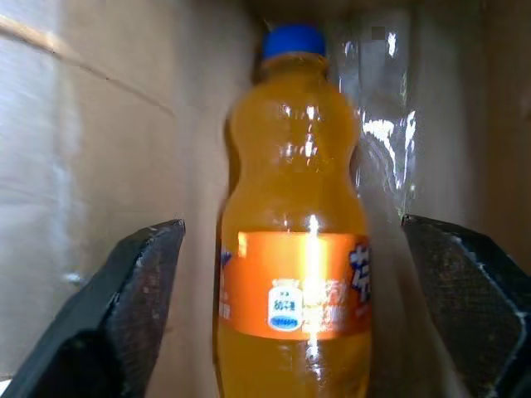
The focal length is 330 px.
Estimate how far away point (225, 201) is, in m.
0.141
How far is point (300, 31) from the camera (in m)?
0.129
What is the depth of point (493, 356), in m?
0.065
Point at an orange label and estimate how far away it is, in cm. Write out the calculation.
Position in the image: (292, 286)
Endpoints: (294, 233), (294, 339)
Size in pixels = 339 - 233 = 106 px
Actual size: about 3.4 cm
Depth = focal length * actual size / size in pixels = 330 * 3.4 / 106 = 10.6 cm
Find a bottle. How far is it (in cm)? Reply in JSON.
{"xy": [294, 327], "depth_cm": 10.4}
